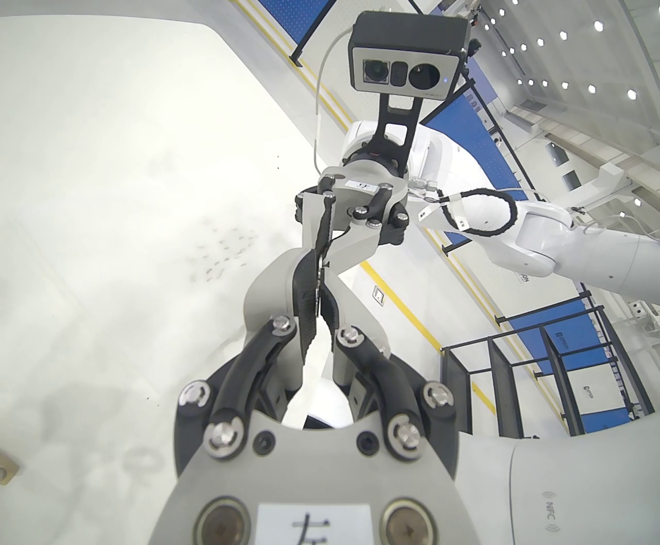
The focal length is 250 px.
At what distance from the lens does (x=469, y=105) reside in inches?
87.84

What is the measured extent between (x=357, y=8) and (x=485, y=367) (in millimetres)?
3820

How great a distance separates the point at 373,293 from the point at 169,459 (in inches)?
67.87

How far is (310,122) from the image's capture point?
7.291 feet

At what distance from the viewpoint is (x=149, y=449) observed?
0.19 metres

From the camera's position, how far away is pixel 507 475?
0.902 ft

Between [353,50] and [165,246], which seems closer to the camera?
[353,50]

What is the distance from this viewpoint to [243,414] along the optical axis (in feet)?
0.22

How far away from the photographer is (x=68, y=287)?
0.19 m

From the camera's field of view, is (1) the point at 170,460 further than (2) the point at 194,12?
No

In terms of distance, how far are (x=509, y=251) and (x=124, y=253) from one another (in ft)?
1.70

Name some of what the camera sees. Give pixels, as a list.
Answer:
- thin silvery key (318, 301)

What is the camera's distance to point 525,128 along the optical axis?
4.21 metres

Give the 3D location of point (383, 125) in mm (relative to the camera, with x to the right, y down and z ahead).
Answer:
(55, -128, 212)

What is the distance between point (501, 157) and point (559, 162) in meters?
2.67

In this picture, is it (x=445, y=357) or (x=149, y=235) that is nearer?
(x=149, y=235)

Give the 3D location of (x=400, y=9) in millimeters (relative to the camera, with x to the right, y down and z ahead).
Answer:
(705, -2325, 2010)

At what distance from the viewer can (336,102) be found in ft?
8.84
